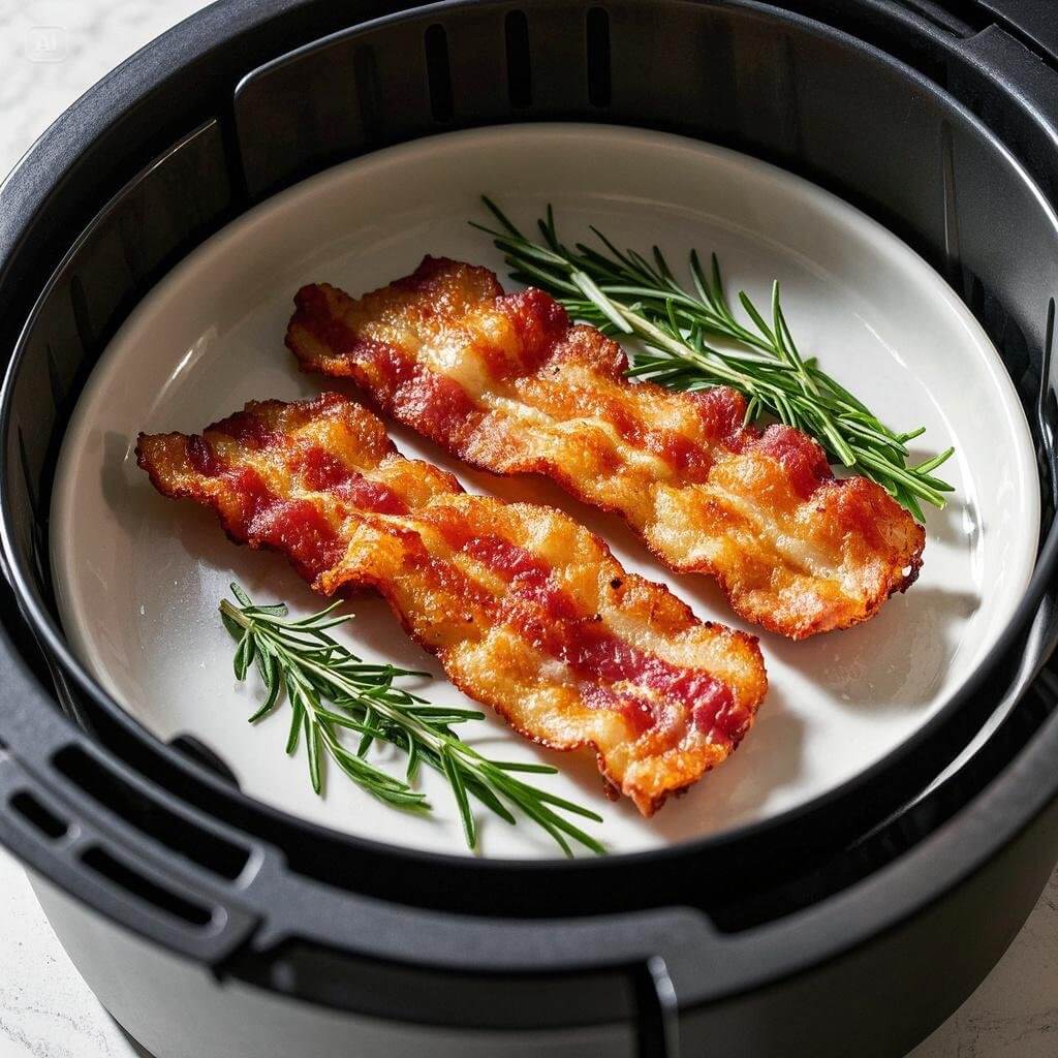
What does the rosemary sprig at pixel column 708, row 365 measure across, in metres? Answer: approximately 0.029 m
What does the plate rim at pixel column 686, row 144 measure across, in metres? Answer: approximately 0.204 m
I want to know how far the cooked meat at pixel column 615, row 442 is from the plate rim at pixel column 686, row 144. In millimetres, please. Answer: approximately 88 mm
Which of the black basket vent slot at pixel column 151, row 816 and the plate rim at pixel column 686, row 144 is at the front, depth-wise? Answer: the black basket vent slot
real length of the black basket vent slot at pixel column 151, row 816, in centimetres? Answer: approximately 3.9 cm
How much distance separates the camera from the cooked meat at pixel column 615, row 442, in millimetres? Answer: approximately 495 mm
